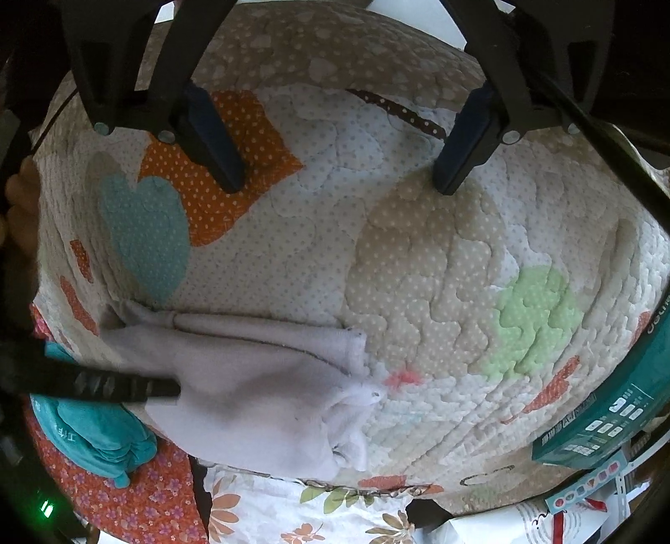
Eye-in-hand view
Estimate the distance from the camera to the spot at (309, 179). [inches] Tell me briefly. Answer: 4.3 inches.
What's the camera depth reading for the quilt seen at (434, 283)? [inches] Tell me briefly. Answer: 4.8 inches from the camera.
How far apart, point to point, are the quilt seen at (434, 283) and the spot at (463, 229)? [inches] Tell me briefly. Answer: Around 1.2 inches.
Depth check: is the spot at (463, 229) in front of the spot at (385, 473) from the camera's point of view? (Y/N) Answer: Y
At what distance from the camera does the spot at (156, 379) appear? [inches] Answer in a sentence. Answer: The depth is 5.0 inches.
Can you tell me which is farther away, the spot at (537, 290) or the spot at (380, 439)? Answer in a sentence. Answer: It's the spot at (380, 439).
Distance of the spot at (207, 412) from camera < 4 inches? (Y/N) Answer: N
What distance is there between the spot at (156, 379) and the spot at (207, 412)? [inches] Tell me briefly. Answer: Around 1.6 inches.
